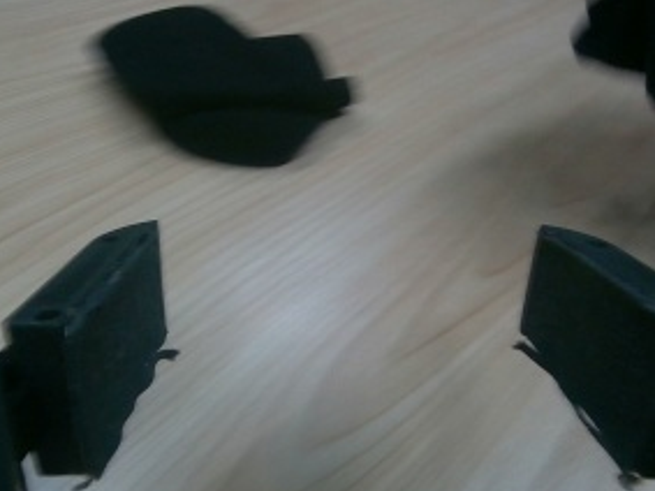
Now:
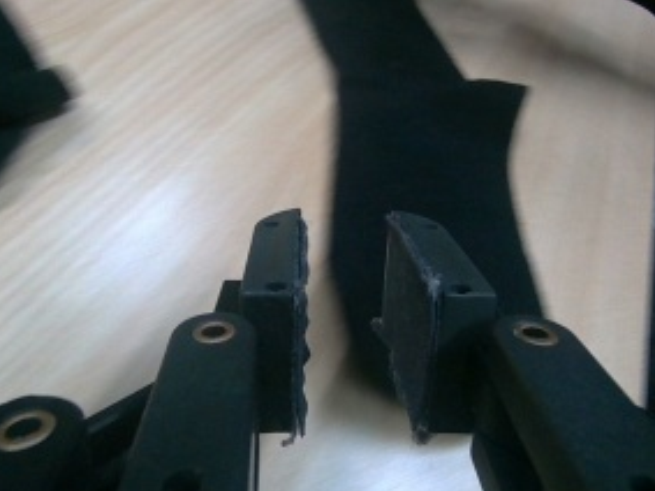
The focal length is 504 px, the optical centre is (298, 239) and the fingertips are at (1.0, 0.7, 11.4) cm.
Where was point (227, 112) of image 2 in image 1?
[466, 124]
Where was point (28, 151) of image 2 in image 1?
[320, 136]
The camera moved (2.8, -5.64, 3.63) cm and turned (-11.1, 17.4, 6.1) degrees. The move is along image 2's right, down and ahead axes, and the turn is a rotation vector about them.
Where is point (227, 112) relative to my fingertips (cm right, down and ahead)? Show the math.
Same point in image 1: (466, 124)
Lens distortion: small
Without the rotation = (466, 124) rotated by (11.1, -17.4, -6.1) degrees = (294, 14)
Disparity in y = 14 - 112 = -98 px
Pixels from centre = 14 - 239 = -225 px
Depth = (focal length × move down - pixels from centre × move ahead) / disparity = (504 × (-5.64) - (-225) × 3.63) / (-98) = (-2842.56 - (-816.75)) / (-98) = -2025.81 / (-98) = 20.7 cm
Right of the camera = (x - centre x) × depth / focal length = (227 - 298) × 20.7 / 504 = -2.9 cm
Down from the camera = (y - centre y) × depth / focal length = (112 - 239) × 20.7 / 504 = -5.2 cm
From the fingertips = (right, down, depth) - fingertips = (-2.9, -5.2, 20.7) - (1.0, 0.7, 11.4) = (-3.9, -5.9, 9.3) cm
Between the fingers? no
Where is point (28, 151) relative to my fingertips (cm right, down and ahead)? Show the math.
Same point in image 1: (320, 136)
Lens distortion: small
Without the rotation = (320, 136) rotated by (11.1, -17.4, -6.1) degrees = (142, 29)
Disparity in y = 29 - 151 = -122 px
Pixels from centre = 29 - 239 = -210 px
Depth = (focal length × move down - pixels from centre × move ahead) / disparity = (504 × (-5.64) - (-210) × 3.63) / (-122) = (-2842.56 - (-762.3)) / (-122) = -2080.26 / (-122) = 17.1 cm
Right of the camera = (x - centre x) × depth / focal length = (28 - 298) × 17.1 / 504 = -9.2 cm
Down from the camera = (y - centre y) × depth / focal length = (151 - 239) × 17.1 / 504 = -3.0 cm
From the fingertips = (right, down, depth) - fingertips = (-9.2, -3.0, 17.1) - (1.0, 0.7, 11.4) = (-10.2, -3.7, 5.7) cm
Between the fingers? no
